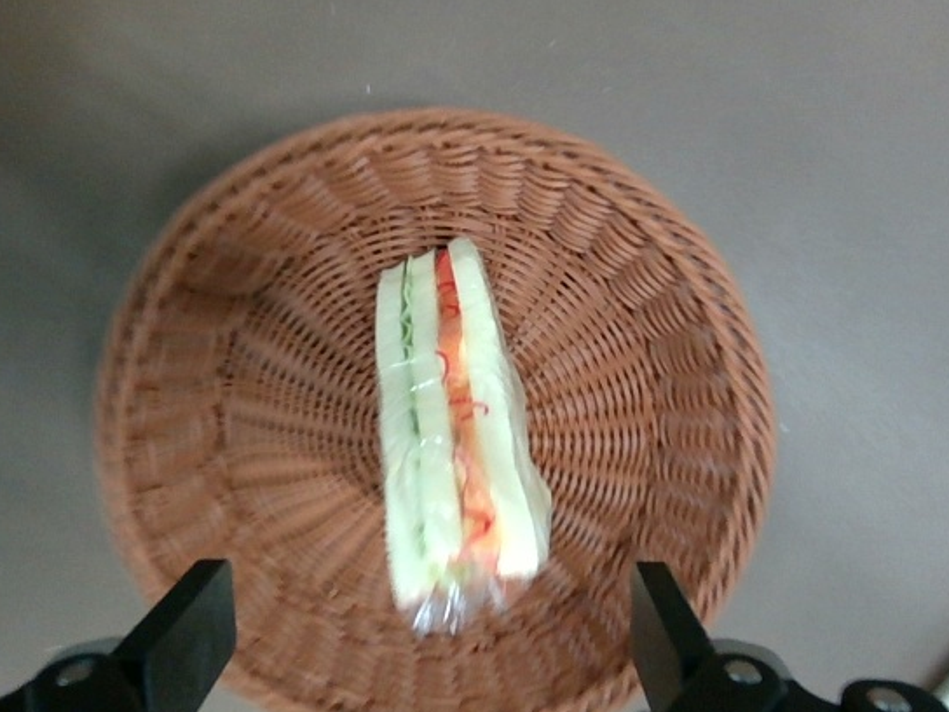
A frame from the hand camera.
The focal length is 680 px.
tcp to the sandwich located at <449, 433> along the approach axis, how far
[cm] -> Around 8.2 cm to go.
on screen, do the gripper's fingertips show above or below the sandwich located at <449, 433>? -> The gripper's fingertips appear below the sandwich located at <449, 433> in the photo.
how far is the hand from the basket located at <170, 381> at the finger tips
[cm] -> 19.7 cm, roughly.
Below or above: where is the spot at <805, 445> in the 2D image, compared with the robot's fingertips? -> In the 2D image, the spot at <805, 445> is above the robot's fingertips.
